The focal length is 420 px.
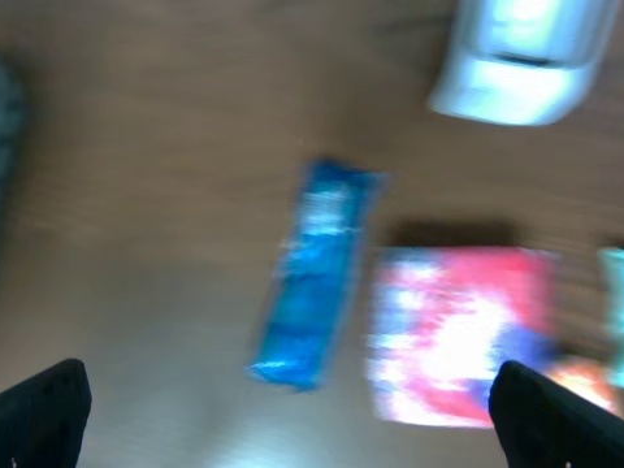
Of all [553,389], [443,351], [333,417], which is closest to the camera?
[553,389]

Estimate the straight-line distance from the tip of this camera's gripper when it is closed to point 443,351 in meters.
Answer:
0.249

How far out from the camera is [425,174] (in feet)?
1.275

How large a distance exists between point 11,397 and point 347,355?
1.048ft

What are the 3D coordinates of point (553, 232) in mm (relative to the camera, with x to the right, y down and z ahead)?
(214, -2, 386)

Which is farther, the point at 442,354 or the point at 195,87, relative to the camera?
the point at 195,87

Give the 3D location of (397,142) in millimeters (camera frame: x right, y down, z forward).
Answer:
(77, -84, 391)

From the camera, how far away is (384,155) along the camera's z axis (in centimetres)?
39.0

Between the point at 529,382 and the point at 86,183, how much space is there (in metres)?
0.396

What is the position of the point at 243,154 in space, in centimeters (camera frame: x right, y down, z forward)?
(-6.3, -7.4, 38.7)

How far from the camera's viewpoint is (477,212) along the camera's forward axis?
0.386 m

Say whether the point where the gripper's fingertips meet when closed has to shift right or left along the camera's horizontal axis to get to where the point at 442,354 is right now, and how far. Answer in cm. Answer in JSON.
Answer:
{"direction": "right", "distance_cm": 10.2}

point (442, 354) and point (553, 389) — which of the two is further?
point (442, 354)

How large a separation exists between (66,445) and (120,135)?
35.1cm

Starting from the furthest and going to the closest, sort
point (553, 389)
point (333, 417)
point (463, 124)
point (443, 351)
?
point (463, 124) → point (333, 417) → point (443, 351) → point (553, 389)

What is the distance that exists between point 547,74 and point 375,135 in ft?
0.462

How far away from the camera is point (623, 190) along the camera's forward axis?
0.391m

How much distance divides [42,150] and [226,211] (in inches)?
7.34

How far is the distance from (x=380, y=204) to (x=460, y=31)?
18.2 cm

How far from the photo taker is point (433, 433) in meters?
0.366

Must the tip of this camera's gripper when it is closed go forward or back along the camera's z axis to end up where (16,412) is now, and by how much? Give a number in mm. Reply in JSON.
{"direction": "back", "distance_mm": 24}

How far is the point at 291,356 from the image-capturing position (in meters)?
0.339

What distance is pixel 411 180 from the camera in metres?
0.388

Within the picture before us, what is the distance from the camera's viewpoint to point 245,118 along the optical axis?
390mm

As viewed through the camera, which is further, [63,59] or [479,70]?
[63,59]

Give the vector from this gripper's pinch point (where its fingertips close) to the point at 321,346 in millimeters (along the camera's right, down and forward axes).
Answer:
(14, 57, 248)

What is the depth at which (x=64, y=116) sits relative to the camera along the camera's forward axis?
0.386 meters
